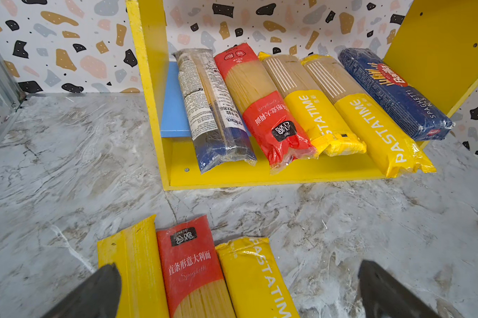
**Split the photo with one vertical cut so the plain yellow pack near [395, 153] and the red pack near [282, 138] land in different parts: is the plain yellow pack near [395, 153] in the right or left part?**
right

**In a mirrored, selfie-style preview of this shot, which way from the plain yellow pack near [395, 153] is the red pack near [282, 138]: right or left?**
right

